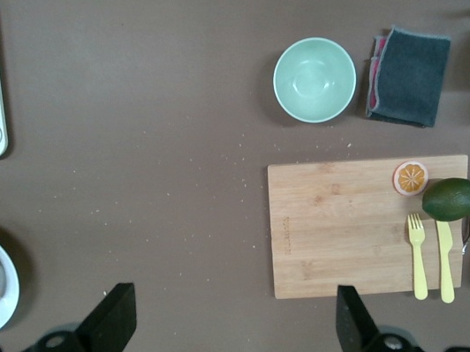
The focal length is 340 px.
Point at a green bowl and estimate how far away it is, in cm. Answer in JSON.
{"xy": [315, 71], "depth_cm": 52.5}
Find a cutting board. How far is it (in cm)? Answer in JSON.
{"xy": [339, 213], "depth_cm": 57.1}
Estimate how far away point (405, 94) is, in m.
0.525
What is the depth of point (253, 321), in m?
0.623
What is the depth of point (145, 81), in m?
0.549
